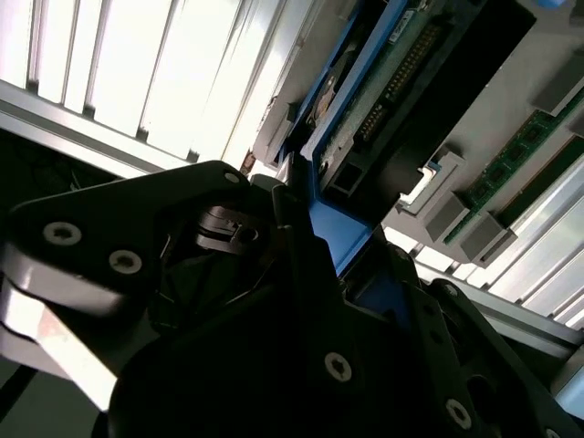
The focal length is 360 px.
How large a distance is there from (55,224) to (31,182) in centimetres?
143.4

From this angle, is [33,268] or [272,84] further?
[272,84]

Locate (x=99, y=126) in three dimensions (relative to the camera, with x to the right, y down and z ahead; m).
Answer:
(-0.143, -0.068, 0.267)

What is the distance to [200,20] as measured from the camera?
22.9 centimetres

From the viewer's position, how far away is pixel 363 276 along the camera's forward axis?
0.131 m

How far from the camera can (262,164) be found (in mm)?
276

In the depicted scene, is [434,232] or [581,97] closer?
[581,97]

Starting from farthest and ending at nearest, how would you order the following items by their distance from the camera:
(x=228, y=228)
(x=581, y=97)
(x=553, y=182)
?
(x=553, y=182) → (x=581, y=97) → (x=228, y=228)

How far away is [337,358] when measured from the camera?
0.220ft

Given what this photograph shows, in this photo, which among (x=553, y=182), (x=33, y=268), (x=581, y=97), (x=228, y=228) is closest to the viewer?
(x=33, y=268)

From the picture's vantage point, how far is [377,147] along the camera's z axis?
0.119 metres

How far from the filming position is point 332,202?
0.129 meters

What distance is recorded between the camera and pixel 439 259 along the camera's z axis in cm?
31.5

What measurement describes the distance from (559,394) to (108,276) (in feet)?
1.453

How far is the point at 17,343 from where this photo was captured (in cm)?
7.4

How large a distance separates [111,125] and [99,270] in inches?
9.44

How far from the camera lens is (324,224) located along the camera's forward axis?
128 mm

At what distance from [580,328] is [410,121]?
36.9cm

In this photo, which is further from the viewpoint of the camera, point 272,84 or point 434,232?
point 434,232

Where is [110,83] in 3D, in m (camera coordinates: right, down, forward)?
(-0.127, -0.094, 0.252)

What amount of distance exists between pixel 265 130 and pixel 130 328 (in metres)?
0.212

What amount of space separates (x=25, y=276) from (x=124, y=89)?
227 mm

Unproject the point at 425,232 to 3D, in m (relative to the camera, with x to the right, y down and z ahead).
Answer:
(0.109, 0.012, 0.291)
